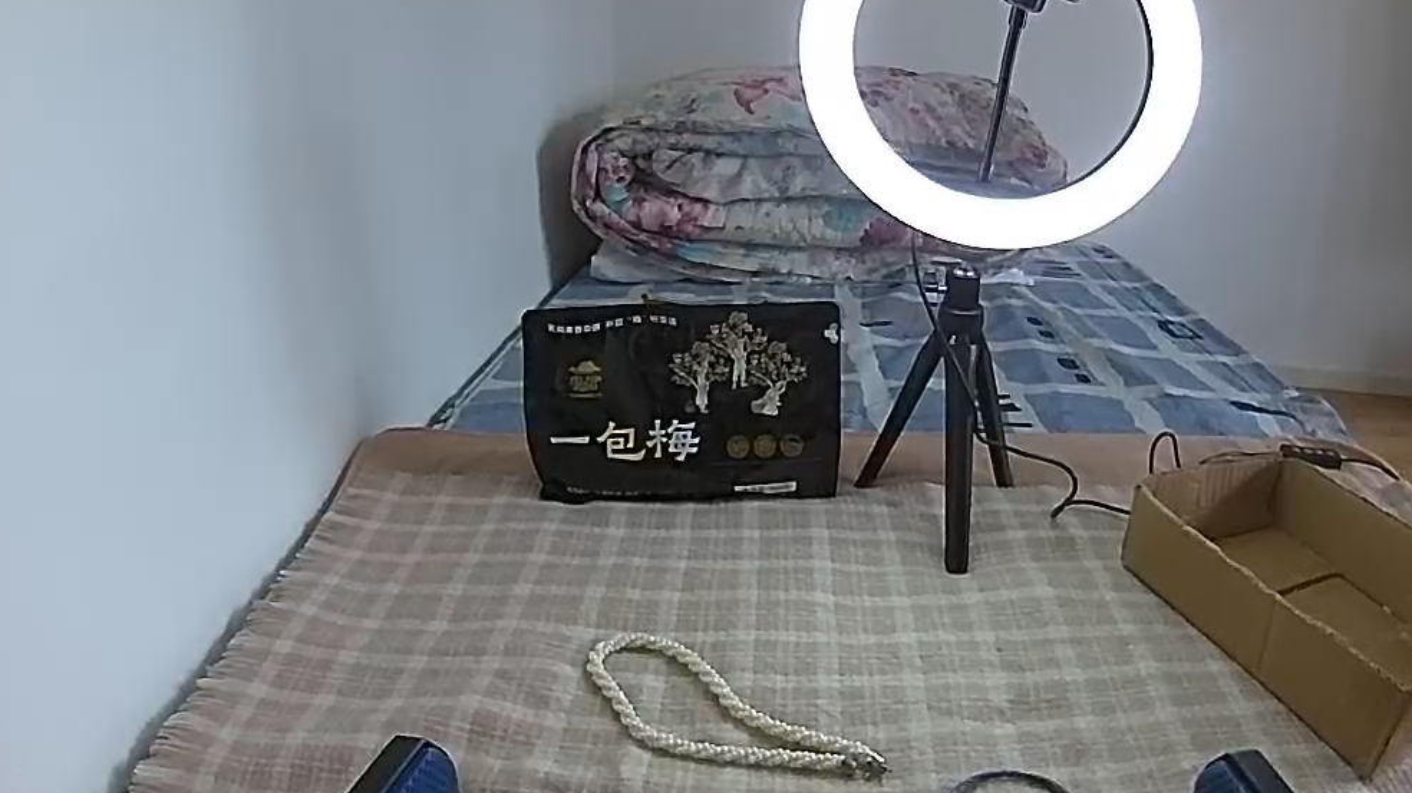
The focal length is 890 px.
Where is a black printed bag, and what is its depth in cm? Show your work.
Location: (650, 399)
Opposite edges: (525, 402), (839, 397)
Apparent span = sqrt((839 - 525)^2 + (402 - 397)^2) = 314 px
True span: about 23.4 cm
Distance = focal length * true span / apparent span = 890 * 23.4 / 314 = 66.3 cm
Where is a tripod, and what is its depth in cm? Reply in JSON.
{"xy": [960, 342], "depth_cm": 59.6}
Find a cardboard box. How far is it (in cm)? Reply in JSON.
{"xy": [1375, 633], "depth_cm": 51.1}
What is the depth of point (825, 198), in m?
1.27
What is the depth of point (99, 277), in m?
0.35
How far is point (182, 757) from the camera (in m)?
0.37
